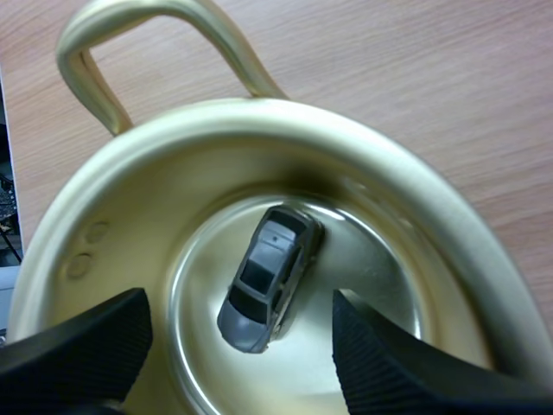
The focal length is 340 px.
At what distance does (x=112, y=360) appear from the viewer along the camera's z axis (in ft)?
0.30

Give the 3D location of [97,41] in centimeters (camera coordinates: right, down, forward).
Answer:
(-4.9, -4.6, 9.0)

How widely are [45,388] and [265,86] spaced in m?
0.09

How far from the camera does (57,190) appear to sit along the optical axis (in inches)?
8.46

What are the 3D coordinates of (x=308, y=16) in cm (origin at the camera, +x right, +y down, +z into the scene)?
(1.5, -9.3, 15.9)

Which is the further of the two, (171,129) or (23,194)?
(23,194)

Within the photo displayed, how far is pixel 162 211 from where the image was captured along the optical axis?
14.2 centimetres

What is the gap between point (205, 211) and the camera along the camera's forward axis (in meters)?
0.16

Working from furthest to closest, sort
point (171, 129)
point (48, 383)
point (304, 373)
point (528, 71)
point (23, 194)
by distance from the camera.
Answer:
point (23, 194)
point (304, 373)
point (528, 71)
point (171, 129)
point (48, 383)

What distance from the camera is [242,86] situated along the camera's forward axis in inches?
6.83

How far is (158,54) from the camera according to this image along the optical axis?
0.19 meters

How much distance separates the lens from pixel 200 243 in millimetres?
167

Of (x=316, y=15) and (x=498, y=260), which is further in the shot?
(x=316, y=15)

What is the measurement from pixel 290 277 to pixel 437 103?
0.10 meters

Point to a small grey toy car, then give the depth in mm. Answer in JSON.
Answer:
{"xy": [270, 277], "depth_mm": 128}

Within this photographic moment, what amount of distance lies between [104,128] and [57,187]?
0.175 feet

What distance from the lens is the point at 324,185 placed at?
0.440ft

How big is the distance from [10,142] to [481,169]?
286 millimetres
